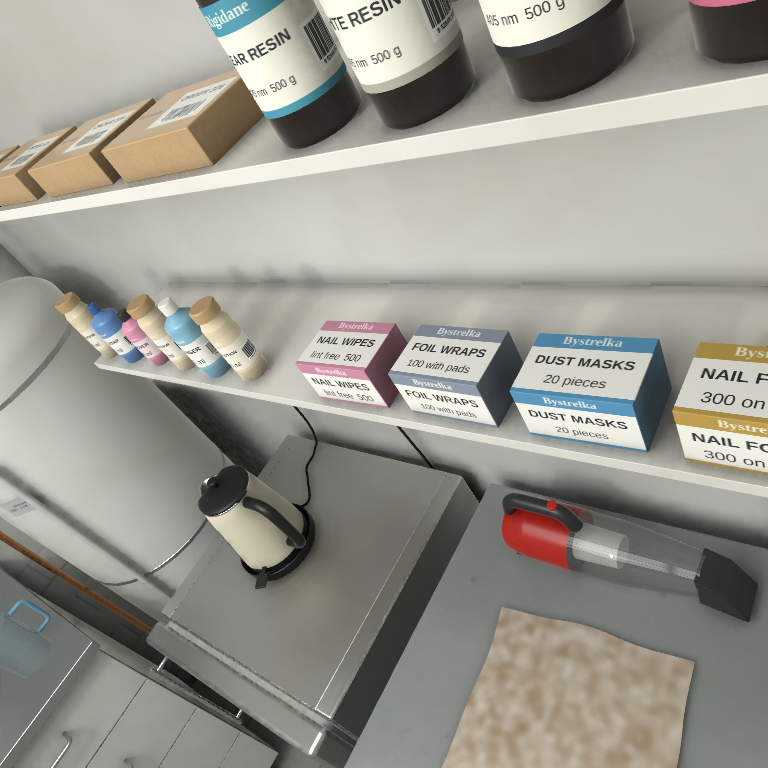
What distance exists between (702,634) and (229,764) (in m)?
1.429

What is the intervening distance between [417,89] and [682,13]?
0.524 feet

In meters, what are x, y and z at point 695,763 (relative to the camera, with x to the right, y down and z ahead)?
(0.403, 0.491, 0.845)

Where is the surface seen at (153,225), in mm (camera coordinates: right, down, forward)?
(-441, -303, 1250)

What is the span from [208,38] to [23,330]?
0.825m

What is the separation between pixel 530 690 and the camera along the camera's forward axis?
3.263 feet

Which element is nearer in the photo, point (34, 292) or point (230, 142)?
point (230, 142)

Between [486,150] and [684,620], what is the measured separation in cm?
73.4

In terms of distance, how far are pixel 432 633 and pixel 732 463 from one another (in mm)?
723

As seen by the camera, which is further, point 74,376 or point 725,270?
point 74,376

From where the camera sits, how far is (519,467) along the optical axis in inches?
49.42

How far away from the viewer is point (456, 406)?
71.5 cm

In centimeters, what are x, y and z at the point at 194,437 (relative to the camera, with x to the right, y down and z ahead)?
(-50.7, 14.3, 175.0)

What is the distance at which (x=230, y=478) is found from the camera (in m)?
1.313

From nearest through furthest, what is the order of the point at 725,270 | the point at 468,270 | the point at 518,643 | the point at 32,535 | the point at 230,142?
the point at 230,142, the point at 725,270, the point at 468,270, the point at 518,643, the point at 32,535

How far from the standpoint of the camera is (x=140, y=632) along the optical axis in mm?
2231

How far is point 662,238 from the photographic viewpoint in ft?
2.262

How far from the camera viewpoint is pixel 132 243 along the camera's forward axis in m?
1.359

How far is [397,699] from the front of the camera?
3.557 ft

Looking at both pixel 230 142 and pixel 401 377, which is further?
pixel 401 377

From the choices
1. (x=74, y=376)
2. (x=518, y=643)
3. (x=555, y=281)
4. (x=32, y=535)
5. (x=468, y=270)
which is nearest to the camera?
(x=555, y=281)

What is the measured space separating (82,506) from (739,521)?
1.338 meters

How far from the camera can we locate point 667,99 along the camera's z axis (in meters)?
0.331
